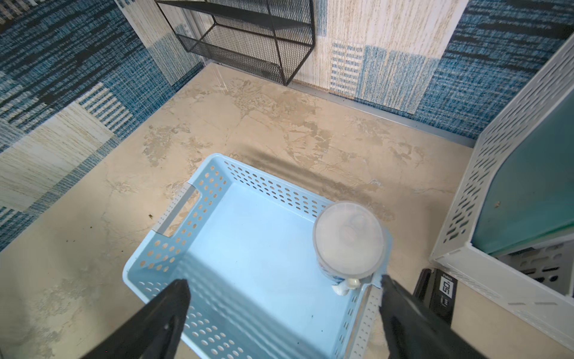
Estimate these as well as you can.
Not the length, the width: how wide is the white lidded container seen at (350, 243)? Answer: roughly 0.07 meters
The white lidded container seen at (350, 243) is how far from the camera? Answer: roughly 0.18 meters
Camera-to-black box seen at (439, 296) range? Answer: roughly 0.24 meters
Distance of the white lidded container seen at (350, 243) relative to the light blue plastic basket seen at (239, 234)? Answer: roughly 0.23 meters
